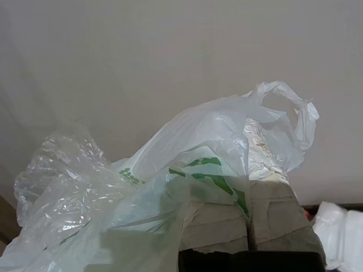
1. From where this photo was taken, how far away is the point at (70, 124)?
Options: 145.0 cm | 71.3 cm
71.3 cm
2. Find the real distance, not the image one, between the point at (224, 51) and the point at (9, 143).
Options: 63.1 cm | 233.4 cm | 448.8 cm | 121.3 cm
63.1 cm
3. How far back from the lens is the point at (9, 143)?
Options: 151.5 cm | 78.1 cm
78.1 cm
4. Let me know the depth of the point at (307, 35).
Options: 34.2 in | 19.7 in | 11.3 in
19.7 in
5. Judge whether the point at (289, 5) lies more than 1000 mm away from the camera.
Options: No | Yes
No
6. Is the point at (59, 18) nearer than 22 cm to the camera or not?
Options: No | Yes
No
